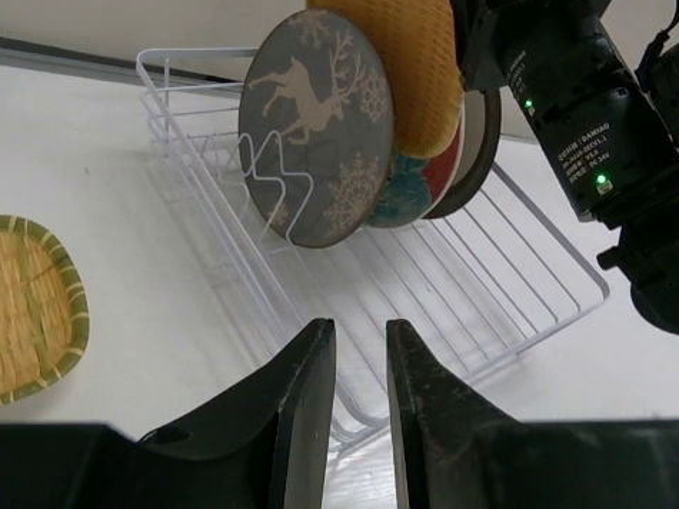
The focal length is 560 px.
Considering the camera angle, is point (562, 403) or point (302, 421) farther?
point (562, 403)

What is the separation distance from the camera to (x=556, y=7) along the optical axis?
28.1 centimetres

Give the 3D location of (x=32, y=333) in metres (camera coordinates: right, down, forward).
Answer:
(-0.224, 0.058, 0.422)

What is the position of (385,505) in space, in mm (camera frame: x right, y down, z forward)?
(36, 195, 427)

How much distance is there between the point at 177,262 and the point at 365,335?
0.607 ft

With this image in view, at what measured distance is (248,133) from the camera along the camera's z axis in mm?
576

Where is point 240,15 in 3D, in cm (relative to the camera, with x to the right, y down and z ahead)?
(-11.8, -28.8, 68.6)

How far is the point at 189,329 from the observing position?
47.9 centimetres

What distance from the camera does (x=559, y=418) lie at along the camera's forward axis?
53.3cm

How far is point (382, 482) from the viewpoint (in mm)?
439

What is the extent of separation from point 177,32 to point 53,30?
134 millimetres

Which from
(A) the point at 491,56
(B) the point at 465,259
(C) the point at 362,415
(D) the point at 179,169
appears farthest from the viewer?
(B) the point at 465,259

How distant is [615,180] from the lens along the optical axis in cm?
25.9

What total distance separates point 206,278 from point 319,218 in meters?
0.117

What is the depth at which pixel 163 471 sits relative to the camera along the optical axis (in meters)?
0.044

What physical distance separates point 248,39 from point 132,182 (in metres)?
0.261

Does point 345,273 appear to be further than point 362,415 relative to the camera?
Yes

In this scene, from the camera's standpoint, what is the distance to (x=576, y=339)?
2.017 feet

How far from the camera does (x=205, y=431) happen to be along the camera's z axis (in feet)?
0.250

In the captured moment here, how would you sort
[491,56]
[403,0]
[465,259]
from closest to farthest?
[491,56] < [403,0] < [465,259]

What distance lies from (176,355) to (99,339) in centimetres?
5.9

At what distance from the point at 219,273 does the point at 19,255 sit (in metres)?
0.158

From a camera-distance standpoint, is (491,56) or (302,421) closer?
(302,421)
